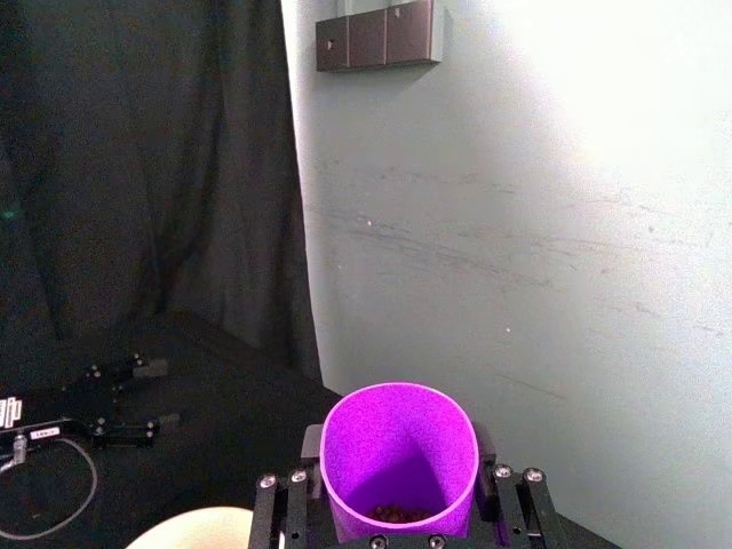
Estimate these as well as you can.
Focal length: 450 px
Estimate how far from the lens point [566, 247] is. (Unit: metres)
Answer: 0.671 m
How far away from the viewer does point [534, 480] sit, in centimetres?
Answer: 13.4 cm
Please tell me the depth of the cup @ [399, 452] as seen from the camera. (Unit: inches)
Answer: 6.6 in
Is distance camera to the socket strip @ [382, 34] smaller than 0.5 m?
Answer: No
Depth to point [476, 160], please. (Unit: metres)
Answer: 0.735 m
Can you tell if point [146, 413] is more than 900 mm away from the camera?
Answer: No
